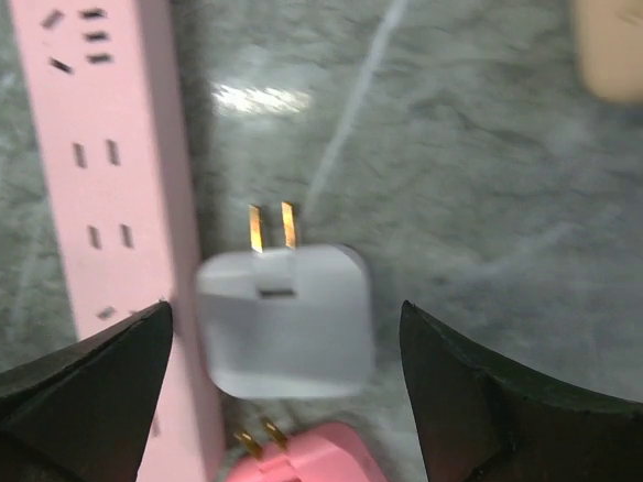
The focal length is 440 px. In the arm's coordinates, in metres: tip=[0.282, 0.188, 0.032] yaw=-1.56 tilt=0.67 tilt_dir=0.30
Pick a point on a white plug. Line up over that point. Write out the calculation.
White plug: pixel (285, 319)
Spot straight below the gripper: (287, 309)
Error right in the image: about -0.001 m
Error up in the image: about -0.004 m
Image right, in the arm's axes = (cos(yaw), sin(yaw)) = (cos(-1.56), sin(-1.56)) = (0.011, -1.000)
Image up, in the arm's axes = (-sin(yaw), cos(yaw)) = (1.000, 0.011)
Move = error right * image right + error up * image up = -0.001 * (0.011, -1.000) + (-0.004) * (1.000, 0.011) = (-0.004, 0.001) m
Goal = tip + move = (0.282, 0.188) + (-0.004, 0.001) = (0.278, 0.189) m
Distance to move = sqrt((-0.004)^2 + 0.001^2) = 0.004 m
Lined up already (within 0.02 m)? 0.004 < 0.02, so yes
